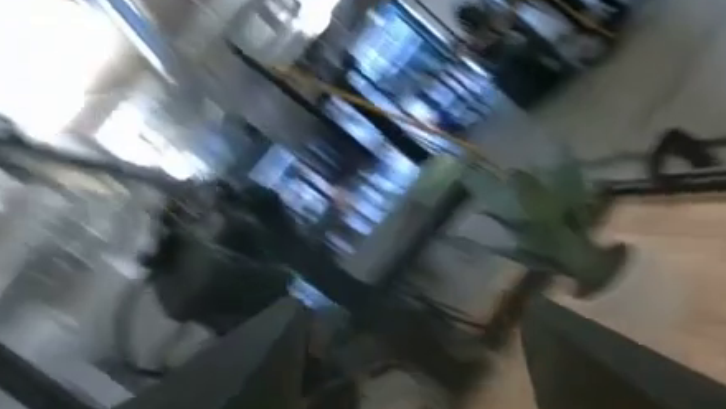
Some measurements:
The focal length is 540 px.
(1) Please identify which of point column 538, row 141 and point column 698, row 263 is nearest the camera. Reply in plain English.
Solution: Of point column 538, row 141 and point column 698, row 263, the one in front from the camera's view is point column 698, row 263.
(2) Please identify which of point column 45, row 175 and point column 27, row 38 is nearest the camera. Reply in plain English.
Solution: Of point column 45, row 175 and point column 27, row 38, the one in front from the camera's view is point column 27, row 38.
(3) Please identify which of point column 707, row 141 and point column 9, row 296 is nearest the camera. Reply in plain English.
Solution: Of point column 707, row 141 and point column 9, row 296, the one in front from the camera's view is point column 707, row 141.
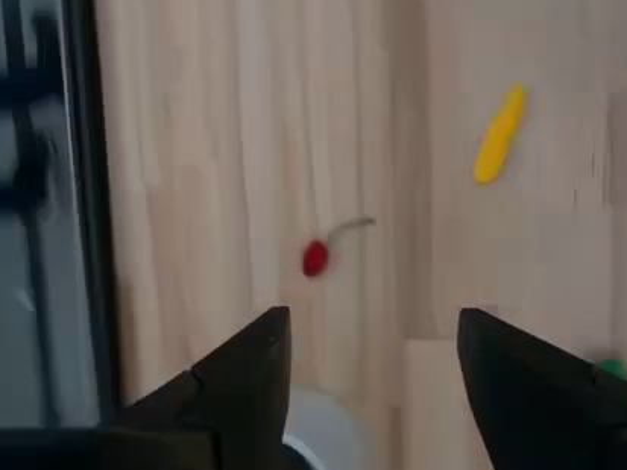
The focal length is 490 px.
(4) Please identify which of point column 93, row 381 and point column 274, row 326 is nearest the camera. Reply in plain English.
Solution: Of point column 93, row 381 and point column 274, row 326, the one in front from the camera's view is point column 274, row 326.
(5) Please identify which of point column 439, row 147 and point column 119, row 319 is nearest the camera. Reply in plain English.
Solution: Of point column 439, row 147 and point column 119, row 319, the one in front from the camera's view is point column 439, row 147.
(6) Please identify which of point column 624, row 252 and point column 190, row 410 is nearest the camera. Reply in plain English.
Solution: Of point column 624, row 252 and point column 190, row 410, the one in front from the camera's view is point column 190, row 410.
